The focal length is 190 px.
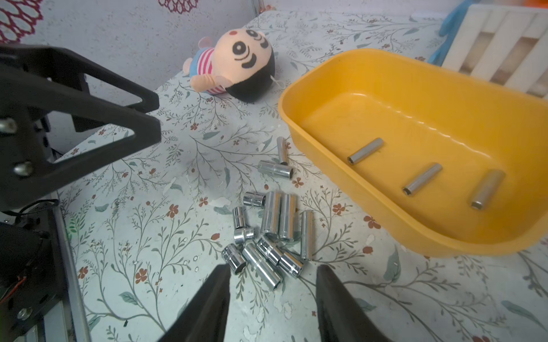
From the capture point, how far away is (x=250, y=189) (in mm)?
264

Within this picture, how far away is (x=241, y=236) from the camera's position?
216mm

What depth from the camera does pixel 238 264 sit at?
199 millimetres

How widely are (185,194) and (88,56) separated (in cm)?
45.3

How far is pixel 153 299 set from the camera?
213 millimetres

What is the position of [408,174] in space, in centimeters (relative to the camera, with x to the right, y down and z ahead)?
(15.9, 0.8, 22.1)

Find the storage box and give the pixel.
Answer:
(415,236)

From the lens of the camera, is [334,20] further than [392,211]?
Yes

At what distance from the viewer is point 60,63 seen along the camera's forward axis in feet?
0.52

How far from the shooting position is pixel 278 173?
254mm

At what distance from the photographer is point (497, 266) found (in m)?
0.16

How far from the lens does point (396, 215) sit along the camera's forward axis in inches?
5.56

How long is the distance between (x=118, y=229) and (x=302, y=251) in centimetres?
26.6

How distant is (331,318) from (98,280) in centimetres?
30.7

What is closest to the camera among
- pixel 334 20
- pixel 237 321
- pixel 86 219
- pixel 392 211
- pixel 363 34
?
pixel 392 211

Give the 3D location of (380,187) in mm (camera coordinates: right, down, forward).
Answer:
(126, 22, 221)

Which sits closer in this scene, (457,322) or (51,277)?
(457,322)

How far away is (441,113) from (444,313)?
0.642 feet
